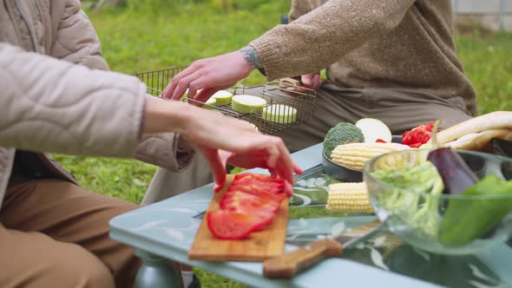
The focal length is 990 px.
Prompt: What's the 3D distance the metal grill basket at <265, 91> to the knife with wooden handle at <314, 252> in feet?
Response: 3.1

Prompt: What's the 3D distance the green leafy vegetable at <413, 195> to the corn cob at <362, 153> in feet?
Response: 1.1

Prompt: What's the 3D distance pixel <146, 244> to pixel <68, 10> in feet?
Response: 1.8

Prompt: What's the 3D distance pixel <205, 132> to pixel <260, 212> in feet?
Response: 0.5

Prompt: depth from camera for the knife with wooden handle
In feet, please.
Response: 4.6

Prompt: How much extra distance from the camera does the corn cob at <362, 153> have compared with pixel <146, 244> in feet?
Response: 0.8

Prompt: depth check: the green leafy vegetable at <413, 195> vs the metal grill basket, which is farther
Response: metal grill basket

